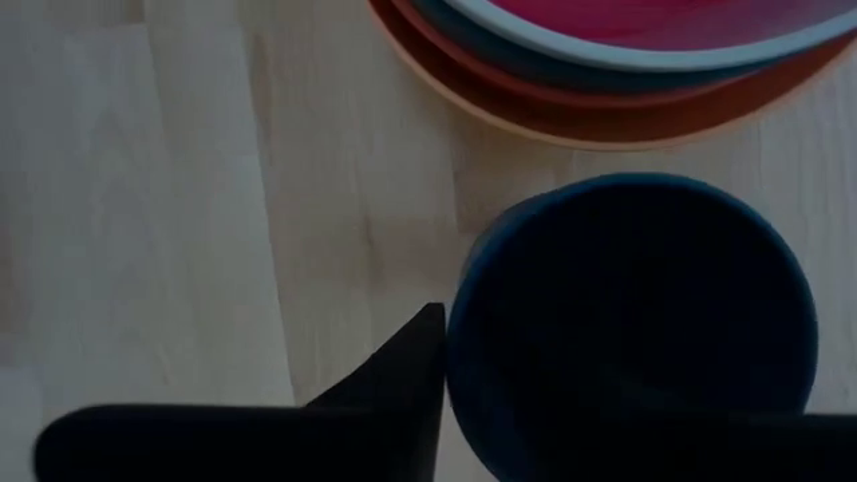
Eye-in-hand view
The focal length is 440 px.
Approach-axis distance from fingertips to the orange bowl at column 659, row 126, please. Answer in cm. Around 3.0 cm
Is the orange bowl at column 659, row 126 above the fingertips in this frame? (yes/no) Yes
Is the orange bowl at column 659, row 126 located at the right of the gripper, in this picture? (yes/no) Yes
